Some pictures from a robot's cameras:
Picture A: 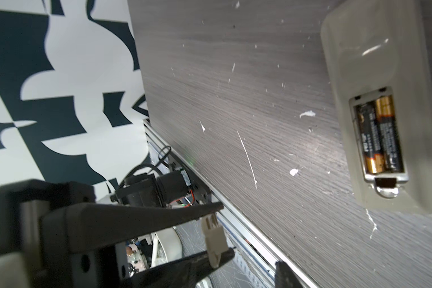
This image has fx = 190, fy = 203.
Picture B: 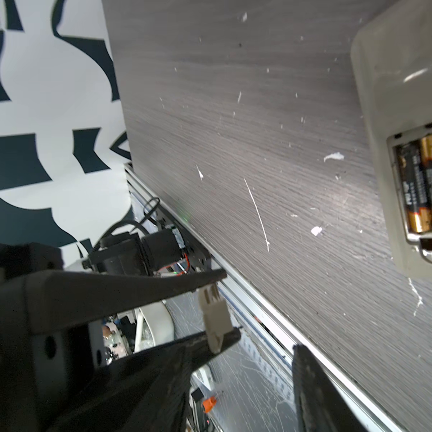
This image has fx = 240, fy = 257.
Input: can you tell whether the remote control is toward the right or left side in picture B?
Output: Right.
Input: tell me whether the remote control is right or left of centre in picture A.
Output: Right.
